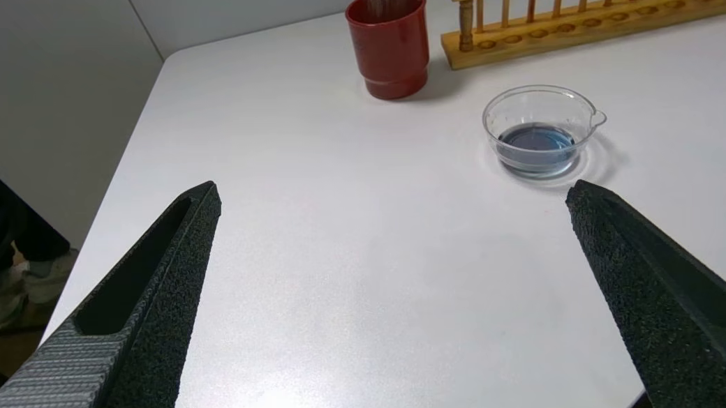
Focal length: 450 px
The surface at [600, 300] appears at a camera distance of 28.9 centimetres.
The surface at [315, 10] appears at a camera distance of 66.4 centimetres.
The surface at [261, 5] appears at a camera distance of 65.5 centimetres.
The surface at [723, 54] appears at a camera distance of 42.9 centimetres.
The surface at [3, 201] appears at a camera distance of 108.9 centimetres.
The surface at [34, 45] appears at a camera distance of 67.6 centimetres.
